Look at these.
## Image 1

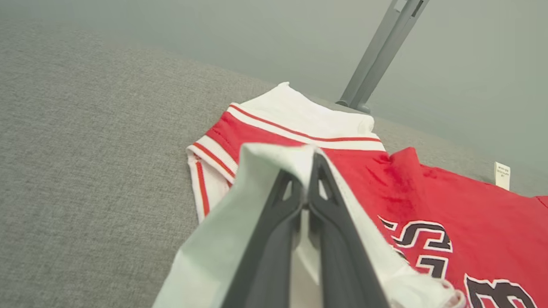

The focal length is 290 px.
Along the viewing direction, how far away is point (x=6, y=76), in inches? around 8.4 in
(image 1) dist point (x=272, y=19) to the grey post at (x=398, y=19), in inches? around 9.8 in
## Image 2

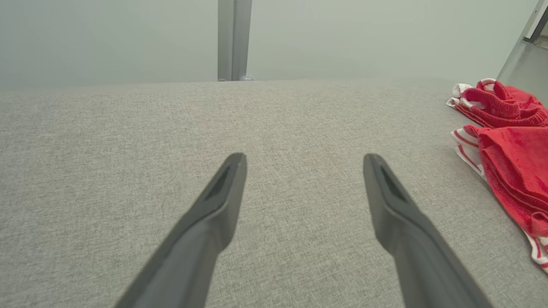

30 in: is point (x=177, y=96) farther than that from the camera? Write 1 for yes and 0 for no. 0
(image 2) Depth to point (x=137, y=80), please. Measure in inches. around 24.1 in
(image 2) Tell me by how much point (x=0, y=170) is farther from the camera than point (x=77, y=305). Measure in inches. around 2.3 in
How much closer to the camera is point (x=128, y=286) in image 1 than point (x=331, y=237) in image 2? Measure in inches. 2.0 in
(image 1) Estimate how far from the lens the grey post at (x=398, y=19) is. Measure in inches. around 21.5 in
